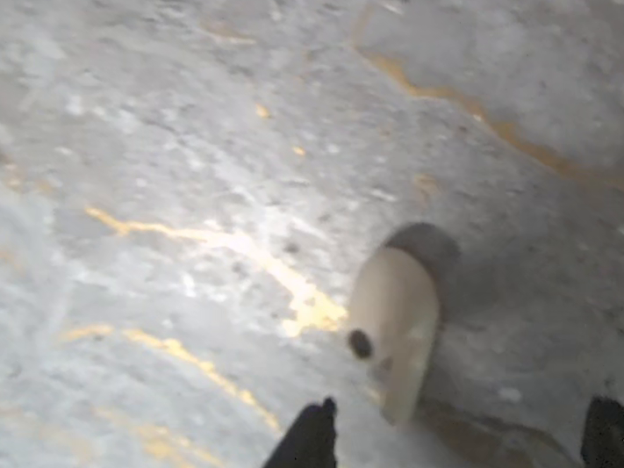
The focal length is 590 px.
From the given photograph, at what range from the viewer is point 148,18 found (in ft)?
0.384

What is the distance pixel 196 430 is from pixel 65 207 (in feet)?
0.160

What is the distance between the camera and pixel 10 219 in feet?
0.448

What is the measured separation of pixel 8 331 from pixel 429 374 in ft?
0.279

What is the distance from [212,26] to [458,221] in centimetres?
5.7

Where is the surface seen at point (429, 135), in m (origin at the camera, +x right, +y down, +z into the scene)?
(0.021, -0.017, 0.106)

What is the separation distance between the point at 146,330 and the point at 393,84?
0.067 m

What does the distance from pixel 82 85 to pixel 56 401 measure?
0.061 metres

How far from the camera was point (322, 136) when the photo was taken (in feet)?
0.370

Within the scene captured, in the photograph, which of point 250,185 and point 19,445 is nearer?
point 250,185

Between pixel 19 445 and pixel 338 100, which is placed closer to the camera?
pixel 338 100

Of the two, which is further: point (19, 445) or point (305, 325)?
point (19, 445)

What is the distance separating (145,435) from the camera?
0.140 m

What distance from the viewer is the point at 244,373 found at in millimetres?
130

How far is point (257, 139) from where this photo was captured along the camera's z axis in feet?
0.383

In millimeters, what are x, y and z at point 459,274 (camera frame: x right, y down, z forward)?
(28, 7, 112)

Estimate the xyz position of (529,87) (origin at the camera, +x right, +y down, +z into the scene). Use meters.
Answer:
(0.039, -0.024, 0.098)

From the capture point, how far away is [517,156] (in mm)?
102

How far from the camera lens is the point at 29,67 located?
127 mm

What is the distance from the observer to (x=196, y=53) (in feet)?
0.380

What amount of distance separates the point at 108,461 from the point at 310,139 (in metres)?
0.075
